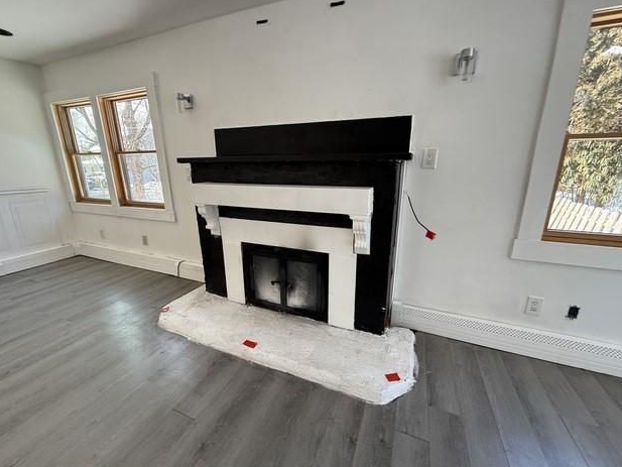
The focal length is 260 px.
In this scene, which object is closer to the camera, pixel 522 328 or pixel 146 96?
pixel 522 328

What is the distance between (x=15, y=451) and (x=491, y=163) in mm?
2948

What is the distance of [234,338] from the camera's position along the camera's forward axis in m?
1.91

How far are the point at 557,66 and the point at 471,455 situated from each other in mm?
2033

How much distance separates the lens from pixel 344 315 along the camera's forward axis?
1.97m

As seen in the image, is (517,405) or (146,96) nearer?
(517,405)

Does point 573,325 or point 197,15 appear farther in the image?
point 197,15

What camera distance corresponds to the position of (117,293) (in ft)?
8.82

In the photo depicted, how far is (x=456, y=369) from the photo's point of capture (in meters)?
1.69

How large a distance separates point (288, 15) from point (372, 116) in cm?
99

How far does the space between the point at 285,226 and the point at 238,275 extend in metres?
0.69

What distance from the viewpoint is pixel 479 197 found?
1737mm

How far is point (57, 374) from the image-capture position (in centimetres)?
166

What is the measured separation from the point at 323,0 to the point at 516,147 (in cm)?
162

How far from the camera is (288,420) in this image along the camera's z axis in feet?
4.47

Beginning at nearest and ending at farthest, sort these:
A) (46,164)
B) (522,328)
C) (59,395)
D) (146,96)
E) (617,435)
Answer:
(617,435) → (59,395) → (522,328) → (146,96) → (46,164)

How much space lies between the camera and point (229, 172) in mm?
2014

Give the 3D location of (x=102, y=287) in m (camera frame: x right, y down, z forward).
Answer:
(-2.23, 0.58, 2.80)

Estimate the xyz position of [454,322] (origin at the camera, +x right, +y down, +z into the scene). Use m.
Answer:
(1.06, 0.66, 1.95)

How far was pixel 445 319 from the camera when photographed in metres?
1.97

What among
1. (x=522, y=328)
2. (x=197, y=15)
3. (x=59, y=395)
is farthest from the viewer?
(x=197, y=15)

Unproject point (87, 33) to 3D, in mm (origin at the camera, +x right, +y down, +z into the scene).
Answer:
(-2072, -1847, 2399)

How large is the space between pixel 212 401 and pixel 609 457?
1.91 meters
